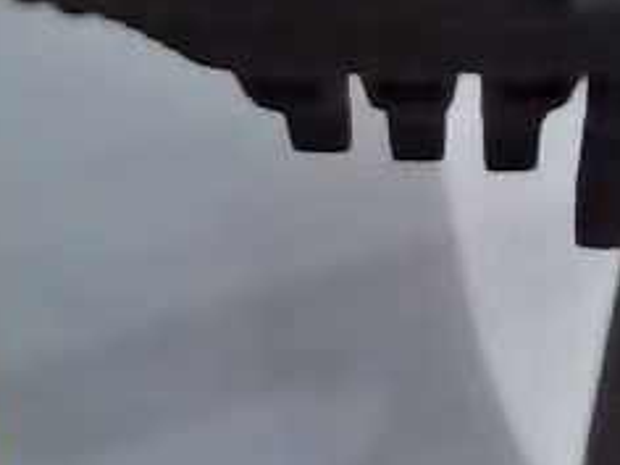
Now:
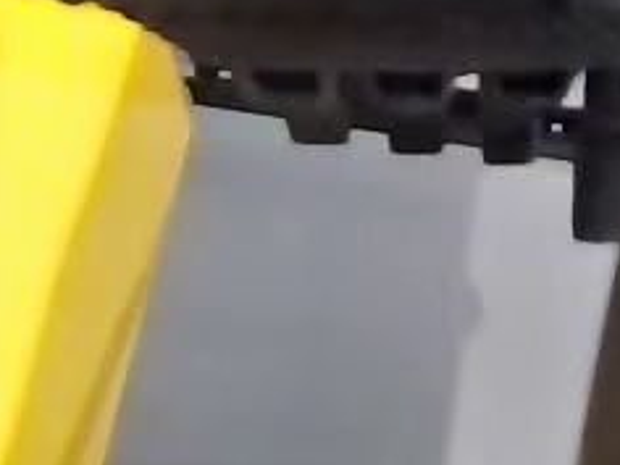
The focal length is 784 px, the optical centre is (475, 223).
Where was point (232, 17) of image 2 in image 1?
on the gripper
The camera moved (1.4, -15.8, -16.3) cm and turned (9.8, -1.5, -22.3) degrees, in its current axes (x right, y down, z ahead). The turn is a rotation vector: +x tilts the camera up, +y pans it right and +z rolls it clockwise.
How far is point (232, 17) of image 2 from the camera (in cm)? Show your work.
Same point in image 1: it moves with the camera, so can't triangulate
Estimated depth ≈ 6.1 cm
